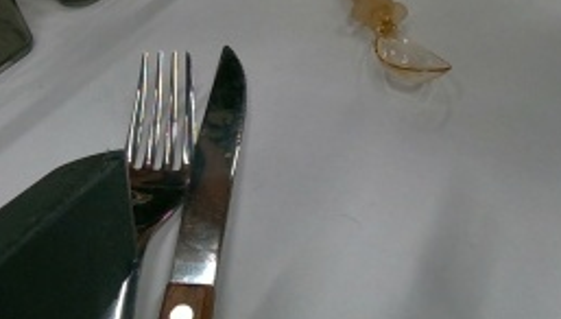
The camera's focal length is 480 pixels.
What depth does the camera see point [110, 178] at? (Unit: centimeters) 8.0 cm
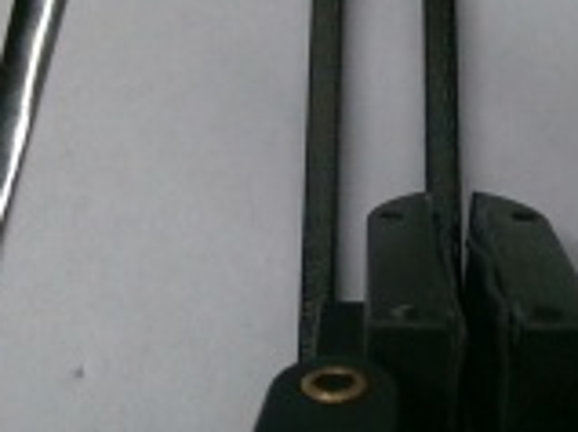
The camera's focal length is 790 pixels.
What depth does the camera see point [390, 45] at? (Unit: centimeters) 12.6 cm
